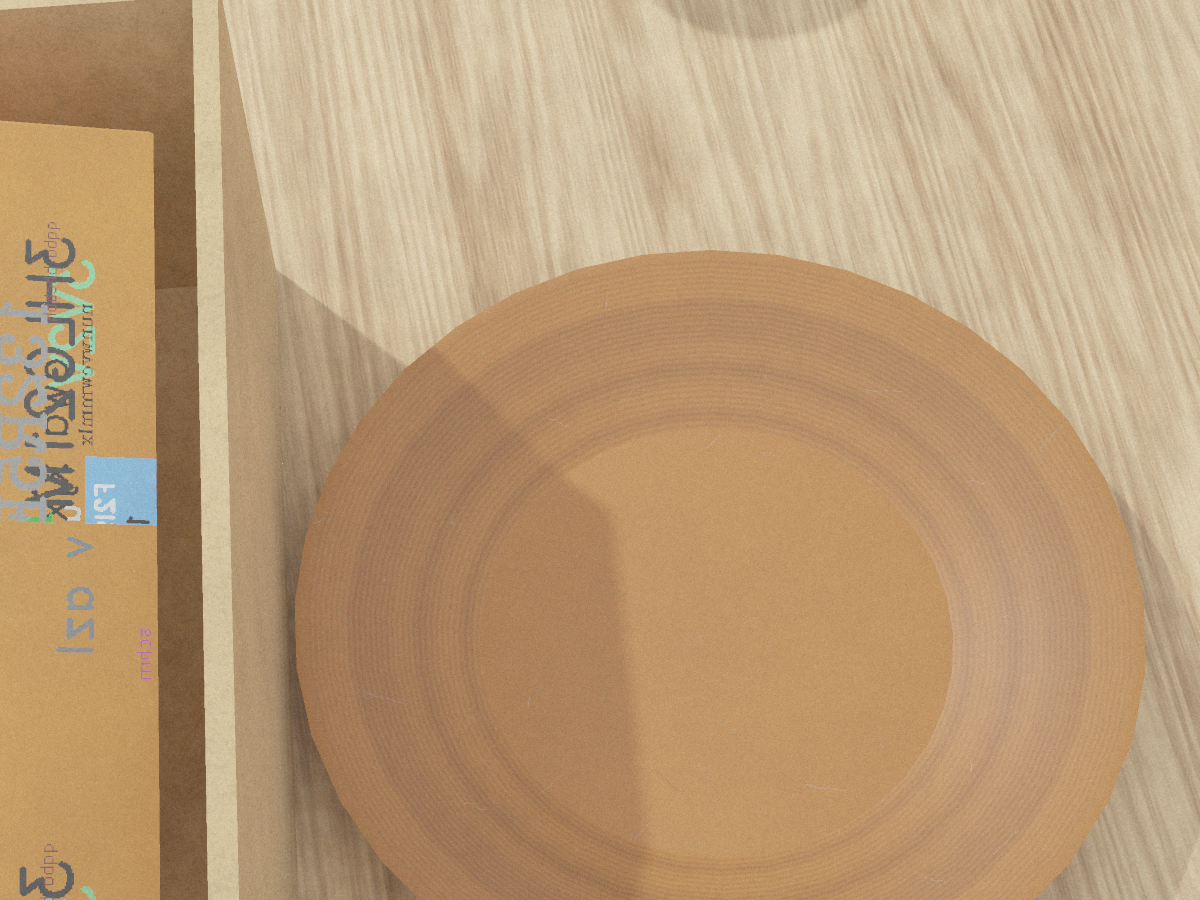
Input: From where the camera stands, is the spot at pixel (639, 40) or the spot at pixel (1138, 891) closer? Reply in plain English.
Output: Between the spot at pixel (639, 40) and the spot at pixel (1138, 891), the one more in the foreground is the spot at pixel (1138, 891).
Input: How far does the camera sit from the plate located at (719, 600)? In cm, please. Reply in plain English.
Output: In camera coordinates, the plate located at (719, 600) has a depth of 62.1cm.
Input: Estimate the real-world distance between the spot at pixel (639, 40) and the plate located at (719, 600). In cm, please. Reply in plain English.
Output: The segment joining the spot at pixel (639, 40) and the plate located at (719, 600) has a length of 17.9cm.
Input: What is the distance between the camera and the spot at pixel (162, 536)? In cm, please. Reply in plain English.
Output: The range from the camera to the spot at pixel (162, 536) is 63.1cm.
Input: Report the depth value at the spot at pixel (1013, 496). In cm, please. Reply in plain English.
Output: The spot at pixel (1013, 496) lies at roughly 62.5cm from the camera.
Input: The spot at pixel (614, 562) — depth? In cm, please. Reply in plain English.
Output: Looking through the camera, the spot at pixel (614, 562) is about 62.6cm away.
